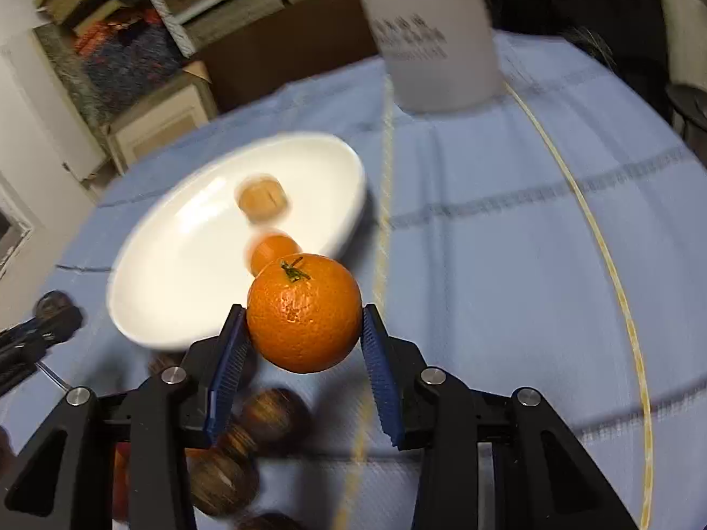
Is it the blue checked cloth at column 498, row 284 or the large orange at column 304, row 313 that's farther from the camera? blue checked cloth
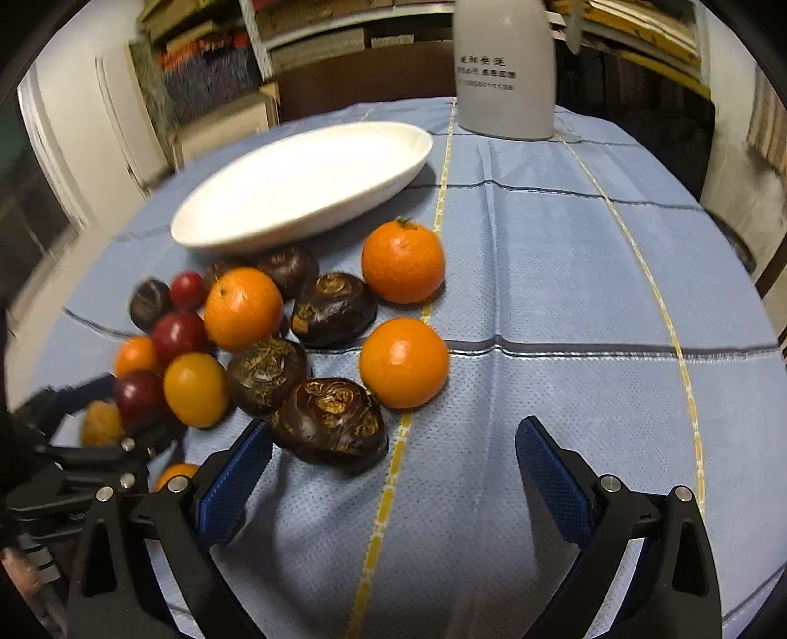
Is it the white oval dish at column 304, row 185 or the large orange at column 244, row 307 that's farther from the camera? white oval dish
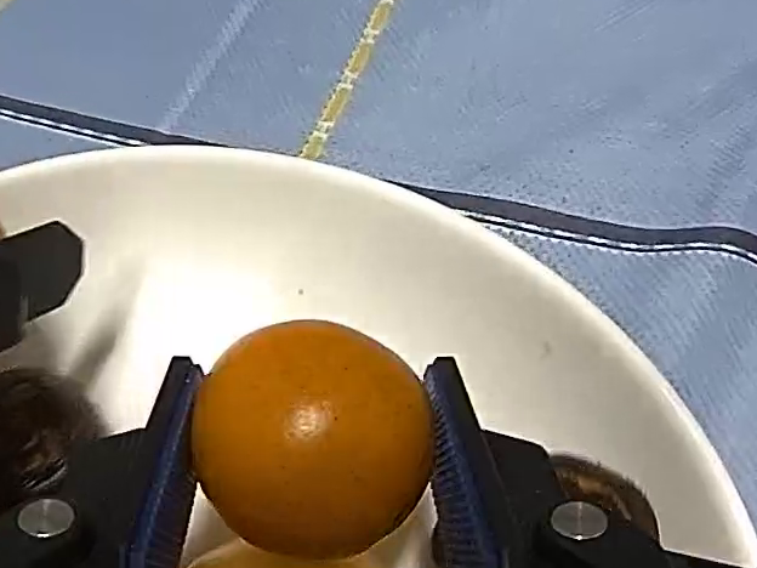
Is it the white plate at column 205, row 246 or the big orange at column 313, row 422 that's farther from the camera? white plate
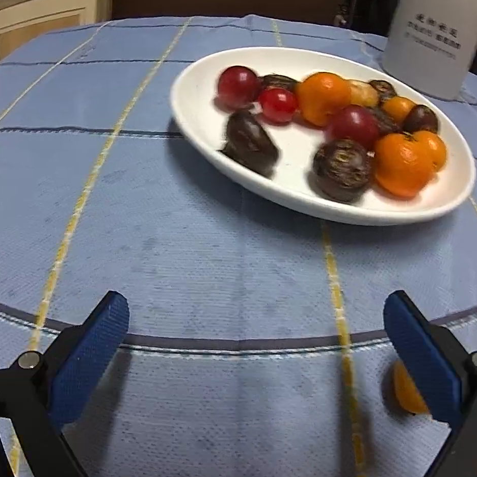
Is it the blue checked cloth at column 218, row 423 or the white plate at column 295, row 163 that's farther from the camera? white plate
